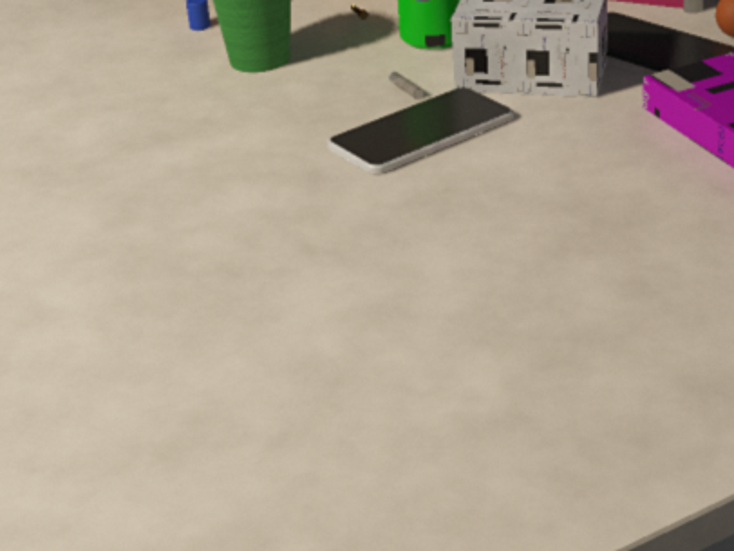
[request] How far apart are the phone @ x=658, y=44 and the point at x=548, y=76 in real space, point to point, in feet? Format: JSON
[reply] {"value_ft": 0.4}
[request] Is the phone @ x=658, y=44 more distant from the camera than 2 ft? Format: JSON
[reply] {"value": true}
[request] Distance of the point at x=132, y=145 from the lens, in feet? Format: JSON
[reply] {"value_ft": 4.1}
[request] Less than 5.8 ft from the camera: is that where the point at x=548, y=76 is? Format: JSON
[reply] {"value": true}
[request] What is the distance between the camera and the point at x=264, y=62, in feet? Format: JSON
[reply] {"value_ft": 4.4}
